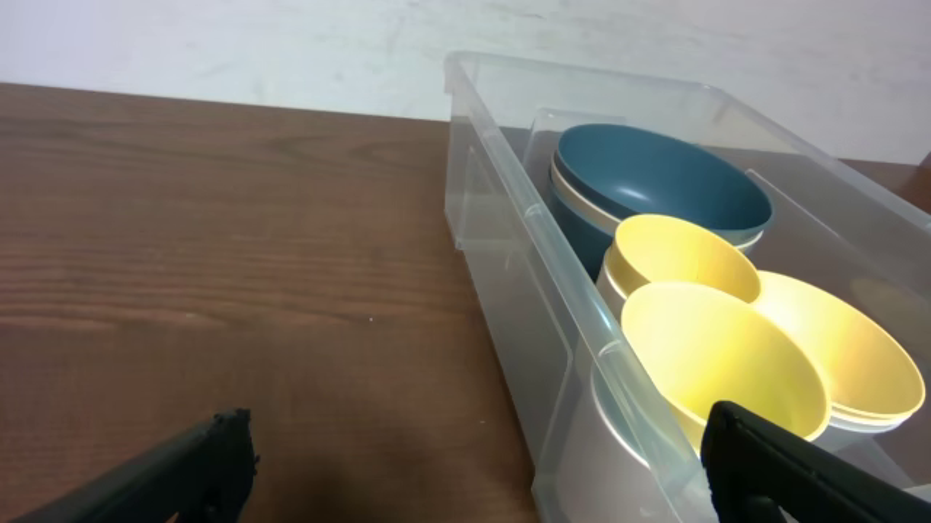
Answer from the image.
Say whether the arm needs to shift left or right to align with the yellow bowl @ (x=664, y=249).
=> right
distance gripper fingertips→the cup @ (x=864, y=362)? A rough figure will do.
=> 299 mm
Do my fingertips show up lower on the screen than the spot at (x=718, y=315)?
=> yes
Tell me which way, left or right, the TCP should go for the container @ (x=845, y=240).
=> right
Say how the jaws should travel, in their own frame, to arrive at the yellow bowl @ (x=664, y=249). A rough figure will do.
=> right: 109 mm, down: 37 mm, forward: 168 mm
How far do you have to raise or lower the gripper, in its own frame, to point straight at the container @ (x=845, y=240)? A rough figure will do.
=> down: 55 mm
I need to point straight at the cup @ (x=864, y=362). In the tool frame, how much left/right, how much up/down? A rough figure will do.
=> right: 236 mm, down: 103 mm
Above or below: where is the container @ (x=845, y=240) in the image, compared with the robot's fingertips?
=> above
